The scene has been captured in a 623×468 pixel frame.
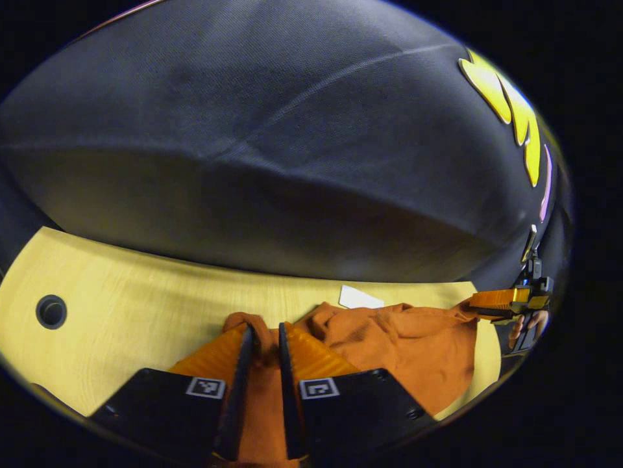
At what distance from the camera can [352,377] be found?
0.209ft

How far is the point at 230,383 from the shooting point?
0.060 m

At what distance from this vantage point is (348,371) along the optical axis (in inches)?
3.02

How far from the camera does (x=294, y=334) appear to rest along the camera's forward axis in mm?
114

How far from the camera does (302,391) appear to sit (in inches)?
2.12

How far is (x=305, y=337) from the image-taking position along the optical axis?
0.366 ft

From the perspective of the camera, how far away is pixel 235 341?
0.095m

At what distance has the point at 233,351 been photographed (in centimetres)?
8.5

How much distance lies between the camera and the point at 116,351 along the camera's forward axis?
8.5 centimetres
